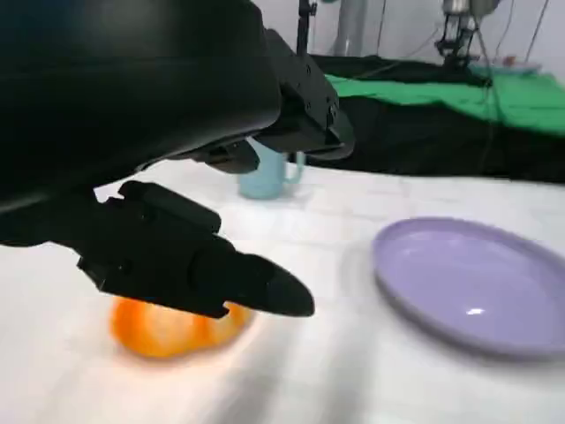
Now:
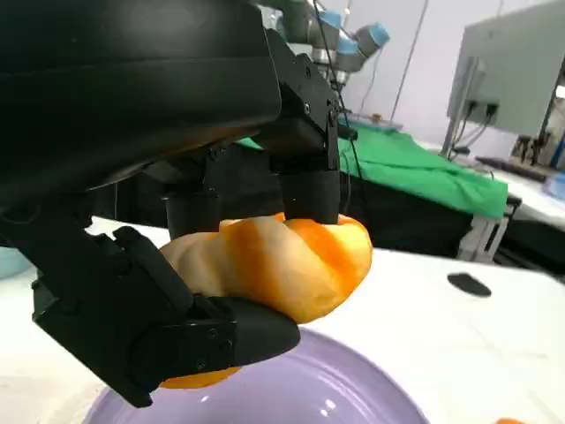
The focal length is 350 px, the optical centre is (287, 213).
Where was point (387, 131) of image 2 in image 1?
[524, 73]
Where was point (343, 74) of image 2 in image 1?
[473, 20]
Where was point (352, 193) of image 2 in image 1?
[493, 139]
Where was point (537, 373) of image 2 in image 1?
out of view
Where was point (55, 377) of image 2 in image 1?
[328, 247]
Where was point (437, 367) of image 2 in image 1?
out of view
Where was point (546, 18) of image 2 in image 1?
out of view
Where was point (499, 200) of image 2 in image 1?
out of view
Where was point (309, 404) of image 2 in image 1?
[489, 267]
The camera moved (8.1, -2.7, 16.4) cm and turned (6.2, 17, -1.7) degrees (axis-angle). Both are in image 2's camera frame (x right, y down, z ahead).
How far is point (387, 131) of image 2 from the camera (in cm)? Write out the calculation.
Same point in image 1: (524, 73)
Lens distortion: small
Without the rotation = (524, 73) rotated by (-6.2, -17, 1.7) degrees = (393, 135)
Parallax in x = 393 − 387 = 6 px, too small to triangulate
Depth ≈ 133.5 cm
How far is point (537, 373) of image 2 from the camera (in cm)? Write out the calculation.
Same point in image 1: out of view, so can't triangulate
Depth ≈ 33.8 cm
